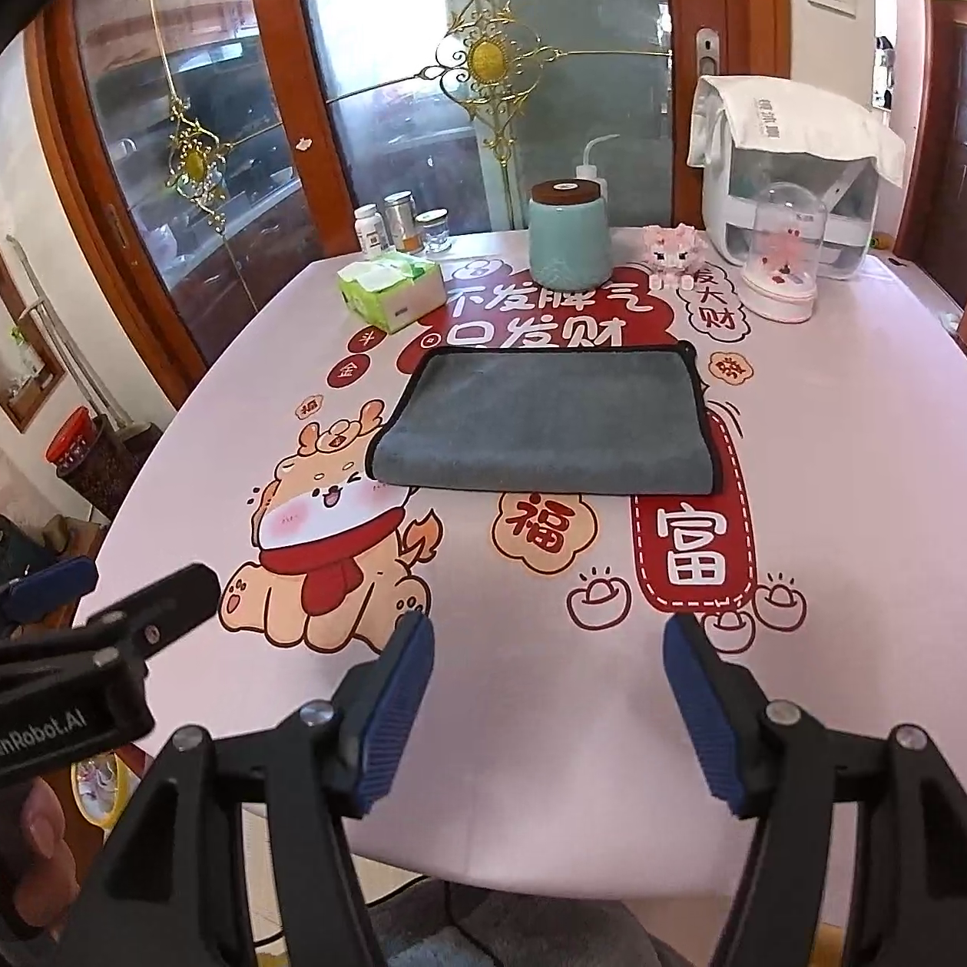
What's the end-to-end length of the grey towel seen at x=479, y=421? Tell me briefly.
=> Maybe 29.5 cm.
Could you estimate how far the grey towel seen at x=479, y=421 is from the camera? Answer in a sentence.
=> I'd estimate 42.3 cm.
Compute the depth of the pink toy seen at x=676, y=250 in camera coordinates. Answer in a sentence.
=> The camera is 52.9 cm from the pink toy seen at x=676, y=250.
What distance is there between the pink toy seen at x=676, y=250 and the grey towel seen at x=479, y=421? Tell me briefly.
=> Estimated: 35.2 cm.
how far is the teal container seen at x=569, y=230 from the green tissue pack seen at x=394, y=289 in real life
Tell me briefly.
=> Just about 22.8 cm.
